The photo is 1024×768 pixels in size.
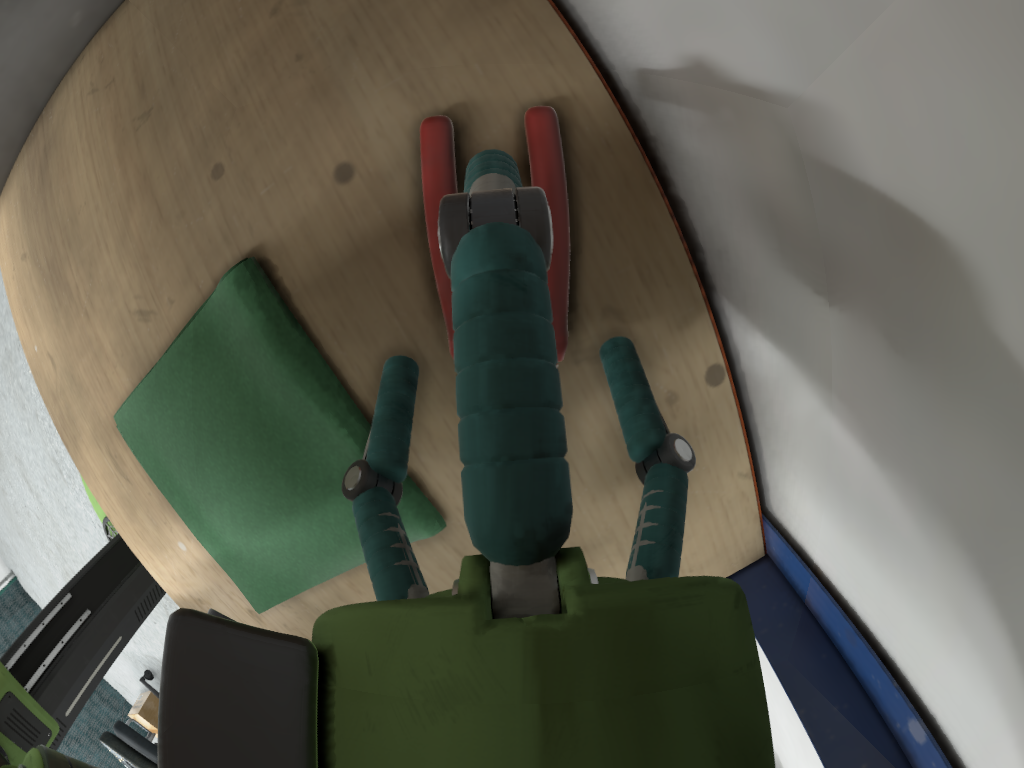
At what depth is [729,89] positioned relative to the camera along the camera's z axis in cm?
8.3

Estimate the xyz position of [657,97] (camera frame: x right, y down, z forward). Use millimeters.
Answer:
(55, -108, 121)

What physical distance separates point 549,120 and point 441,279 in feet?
0.24

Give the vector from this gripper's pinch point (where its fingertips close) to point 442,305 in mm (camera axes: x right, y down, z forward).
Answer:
(-24, -9, 21)

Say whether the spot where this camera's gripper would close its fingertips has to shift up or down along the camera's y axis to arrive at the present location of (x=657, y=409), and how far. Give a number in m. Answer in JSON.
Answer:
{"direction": "down", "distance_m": 0.030}

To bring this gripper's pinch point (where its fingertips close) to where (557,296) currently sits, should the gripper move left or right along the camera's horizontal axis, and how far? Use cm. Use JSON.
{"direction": "right", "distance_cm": 1.9}

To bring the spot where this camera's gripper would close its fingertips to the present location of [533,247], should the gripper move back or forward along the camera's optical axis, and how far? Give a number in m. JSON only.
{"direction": "back", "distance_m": 0.078}

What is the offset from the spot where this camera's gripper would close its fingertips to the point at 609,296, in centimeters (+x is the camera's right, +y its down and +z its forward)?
(4.3, -1.5, 3.3)

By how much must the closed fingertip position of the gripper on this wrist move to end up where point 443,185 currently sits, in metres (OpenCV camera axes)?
(-0.023, -0.052, 0.006)

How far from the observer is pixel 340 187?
14.7 cm

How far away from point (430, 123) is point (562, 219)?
0.06 m

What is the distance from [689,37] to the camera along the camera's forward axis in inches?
3.21

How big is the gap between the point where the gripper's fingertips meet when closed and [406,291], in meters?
0.05

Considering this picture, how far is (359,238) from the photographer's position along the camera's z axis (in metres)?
0.15

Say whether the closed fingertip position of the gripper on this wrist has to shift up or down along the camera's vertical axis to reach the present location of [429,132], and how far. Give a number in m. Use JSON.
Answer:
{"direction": "up", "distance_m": 0.073}

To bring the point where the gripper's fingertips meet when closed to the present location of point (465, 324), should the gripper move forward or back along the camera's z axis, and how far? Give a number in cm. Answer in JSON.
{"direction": "back", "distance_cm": 8.0}

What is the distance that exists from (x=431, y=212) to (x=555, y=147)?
5.2 cm

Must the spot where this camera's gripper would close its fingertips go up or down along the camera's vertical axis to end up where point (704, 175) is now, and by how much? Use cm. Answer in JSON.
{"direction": "up", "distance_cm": 5.5}

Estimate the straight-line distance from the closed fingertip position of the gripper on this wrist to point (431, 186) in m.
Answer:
0.06

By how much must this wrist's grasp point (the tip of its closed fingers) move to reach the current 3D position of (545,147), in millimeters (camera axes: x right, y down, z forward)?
(15, -66, 2)
